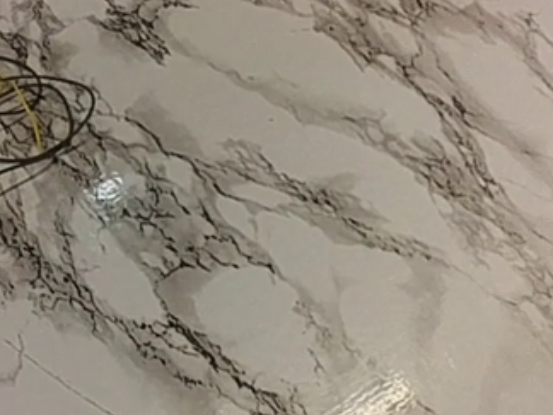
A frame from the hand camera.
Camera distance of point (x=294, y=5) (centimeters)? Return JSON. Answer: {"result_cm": 37.6}
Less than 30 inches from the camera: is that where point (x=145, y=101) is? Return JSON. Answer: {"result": true}
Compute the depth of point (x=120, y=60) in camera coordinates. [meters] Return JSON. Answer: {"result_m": 0.343}
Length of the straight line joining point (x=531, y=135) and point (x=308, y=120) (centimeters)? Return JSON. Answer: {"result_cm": 13.3}
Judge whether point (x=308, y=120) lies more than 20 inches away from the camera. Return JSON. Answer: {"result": false}
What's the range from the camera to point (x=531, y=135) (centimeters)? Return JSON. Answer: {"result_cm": 32.4}
